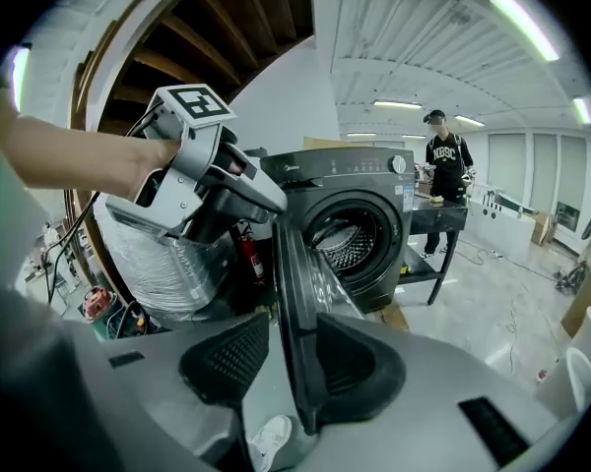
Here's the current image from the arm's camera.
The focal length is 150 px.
Which is at a greater distance from the camera, the surface at (254,268) or the surface at (256,185)?
The surface at (254,268).

Which is at a greater distance from the camera, the surface at (287,160) or the surface at (328,112)?
The surface at (328,112).

Which is at a greater distance from the camera, the surface at (344,153) or the surface at (196,202)?
The surface at (344,153).

Please report the distance between the lens and the surface at (224,178).
About 13.0 centimeters.

Estimate the distance that separates the surface at (254,268) and the surface at (328,112).
About 186.0 centimeters.

